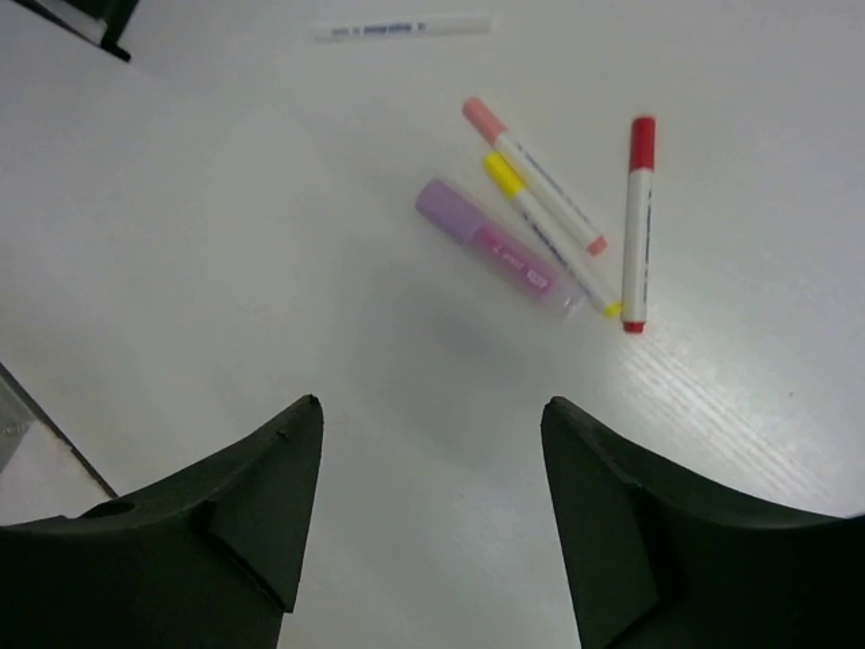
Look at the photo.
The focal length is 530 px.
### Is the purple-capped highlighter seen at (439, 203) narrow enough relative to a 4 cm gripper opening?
yes

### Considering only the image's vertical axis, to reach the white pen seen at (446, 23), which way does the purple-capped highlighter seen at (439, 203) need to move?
up

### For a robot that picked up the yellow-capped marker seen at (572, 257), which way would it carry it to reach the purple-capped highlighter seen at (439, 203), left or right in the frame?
left

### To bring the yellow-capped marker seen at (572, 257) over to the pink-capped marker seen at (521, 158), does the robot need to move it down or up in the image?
up

